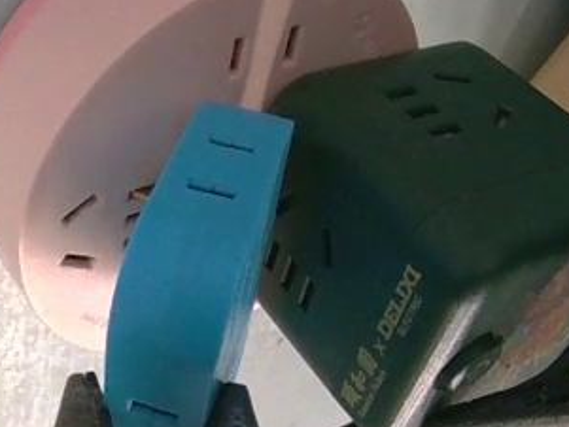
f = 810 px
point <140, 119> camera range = 0.141 m
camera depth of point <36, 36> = 0.134 m
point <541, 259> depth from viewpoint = 0.138 m
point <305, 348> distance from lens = 0.162 m
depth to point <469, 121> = 0.157 m
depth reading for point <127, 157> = 0.145 m
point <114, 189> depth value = 0.149 m
